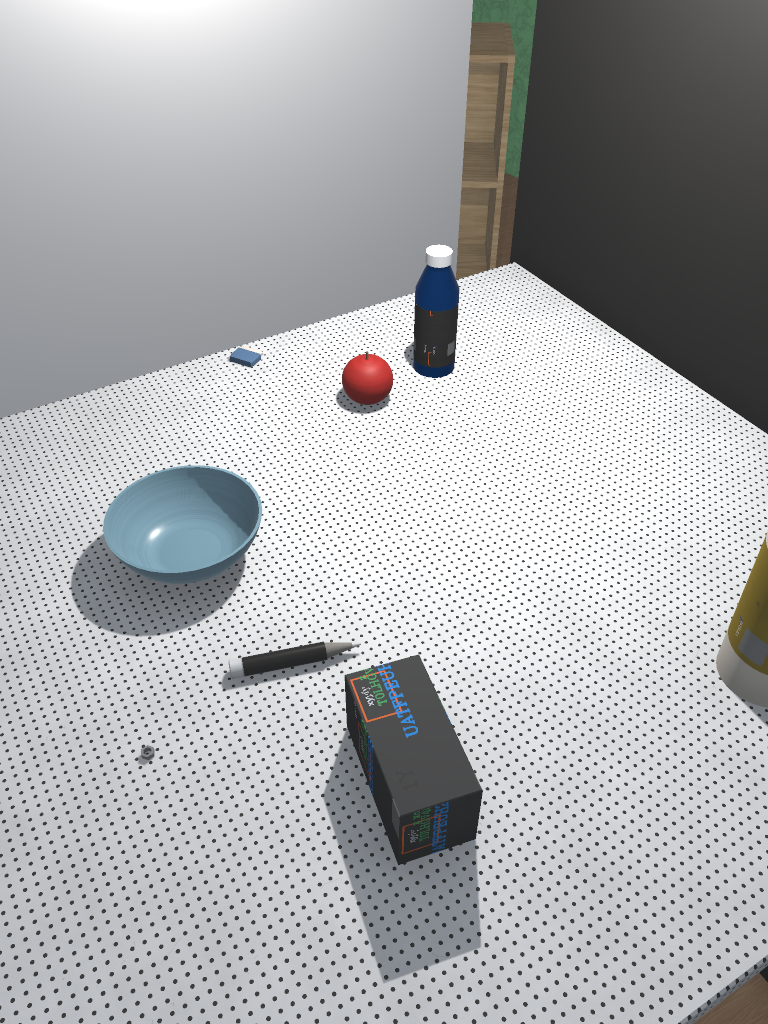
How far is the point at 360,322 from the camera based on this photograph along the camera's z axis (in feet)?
3.932

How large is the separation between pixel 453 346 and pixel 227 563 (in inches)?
16.96

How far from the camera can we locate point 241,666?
30.07 inches

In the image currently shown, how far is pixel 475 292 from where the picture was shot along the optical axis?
125.7 centimetres

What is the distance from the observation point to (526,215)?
1.261 metres

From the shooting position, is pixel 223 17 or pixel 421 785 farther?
pixel 223 17

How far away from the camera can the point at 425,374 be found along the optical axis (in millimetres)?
1104

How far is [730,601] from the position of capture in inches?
33.01

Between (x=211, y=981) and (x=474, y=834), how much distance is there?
0.206m

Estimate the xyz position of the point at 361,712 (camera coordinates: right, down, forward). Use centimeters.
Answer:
(-1.7, 14.8, 66.4)

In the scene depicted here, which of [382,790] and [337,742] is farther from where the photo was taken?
[337,742]

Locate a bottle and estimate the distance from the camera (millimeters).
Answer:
(436, 315), 1045 millimeters

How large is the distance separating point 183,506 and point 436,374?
1.204 feet

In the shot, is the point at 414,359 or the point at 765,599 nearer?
the point at 765,599

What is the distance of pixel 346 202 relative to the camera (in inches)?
51.78

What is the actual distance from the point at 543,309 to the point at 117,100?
1.954 ft

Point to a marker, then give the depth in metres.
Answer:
(286,658), 0.771 metres

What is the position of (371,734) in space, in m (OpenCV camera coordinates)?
(-0.009, 0.161, 0.651)

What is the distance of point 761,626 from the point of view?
2.313ft
